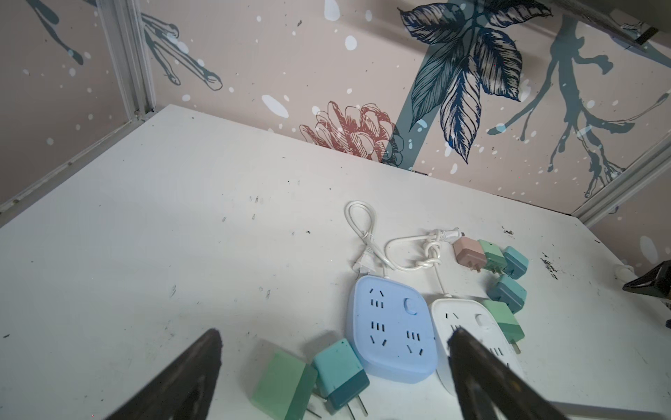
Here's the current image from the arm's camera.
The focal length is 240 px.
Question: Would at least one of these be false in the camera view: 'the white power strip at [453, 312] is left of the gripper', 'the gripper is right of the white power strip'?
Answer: yes

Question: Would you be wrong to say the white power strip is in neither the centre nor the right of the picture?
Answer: yes

